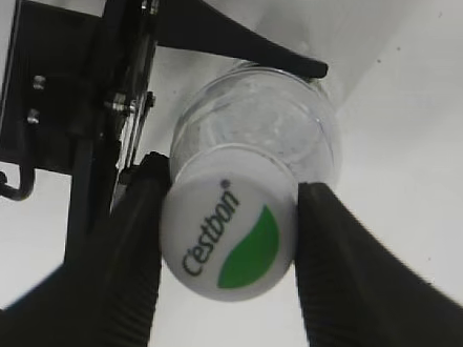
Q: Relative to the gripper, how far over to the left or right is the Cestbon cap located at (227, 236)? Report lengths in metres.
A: 0.001 to the left
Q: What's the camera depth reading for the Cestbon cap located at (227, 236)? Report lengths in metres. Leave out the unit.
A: 0.110
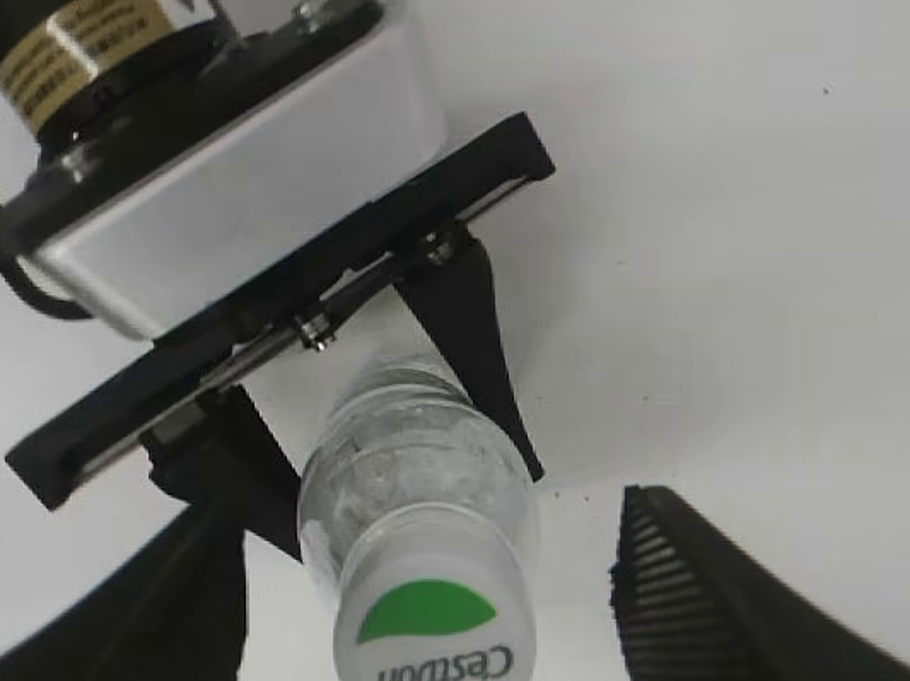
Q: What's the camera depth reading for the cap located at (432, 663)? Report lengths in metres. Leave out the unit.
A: 0.131
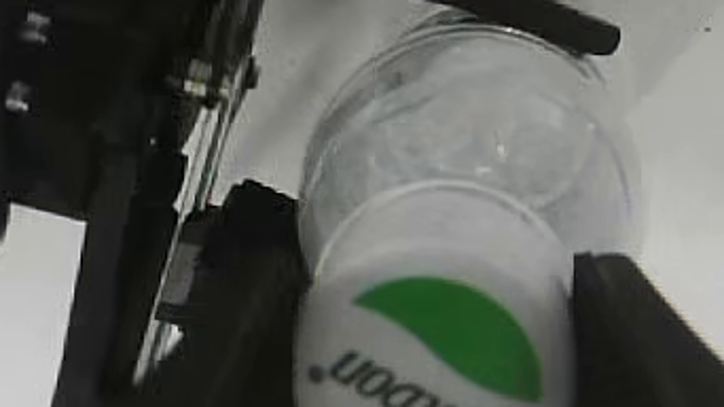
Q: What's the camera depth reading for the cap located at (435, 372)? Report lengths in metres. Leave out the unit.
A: 0.109
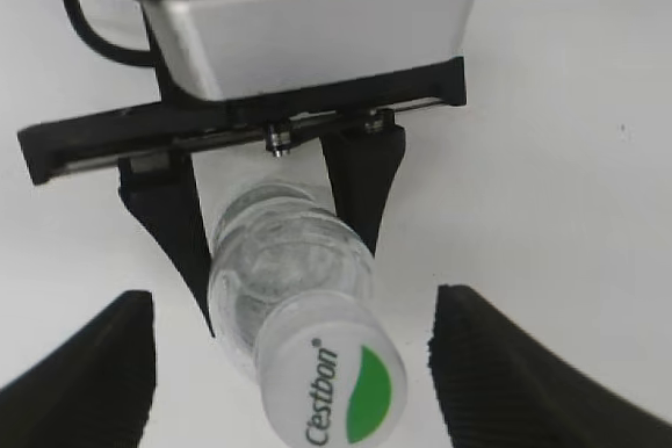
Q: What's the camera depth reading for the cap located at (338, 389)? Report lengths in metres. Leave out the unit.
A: 0.121
